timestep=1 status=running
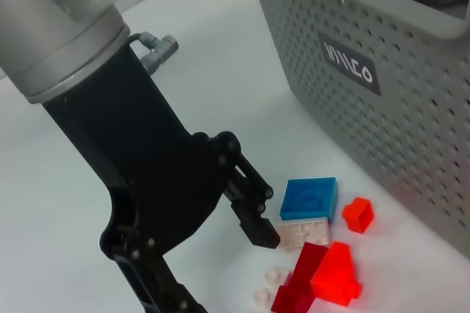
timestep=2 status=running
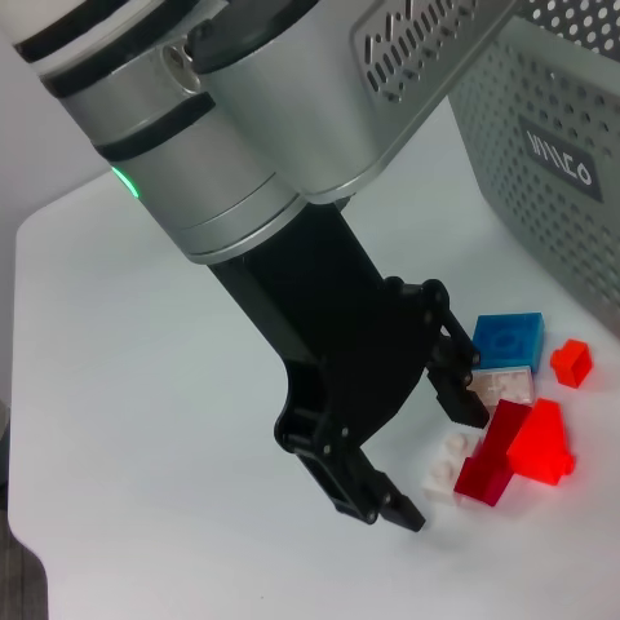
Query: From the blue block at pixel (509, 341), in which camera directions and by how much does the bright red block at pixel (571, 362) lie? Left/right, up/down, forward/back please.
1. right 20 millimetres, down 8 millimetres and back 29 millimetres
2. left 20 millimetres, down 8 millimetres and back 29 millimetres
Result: 1
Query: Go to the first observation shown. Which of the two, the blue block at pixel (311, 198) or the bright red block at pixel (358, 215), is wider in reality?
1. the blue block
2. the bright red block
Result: 1
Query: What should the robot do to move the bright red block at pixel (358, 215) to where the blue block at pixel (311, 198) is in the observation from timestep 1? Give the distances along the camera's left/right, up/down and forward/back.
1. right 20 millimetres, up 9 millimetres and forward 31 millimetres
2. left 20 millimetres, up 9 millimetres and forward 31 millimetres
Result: 2
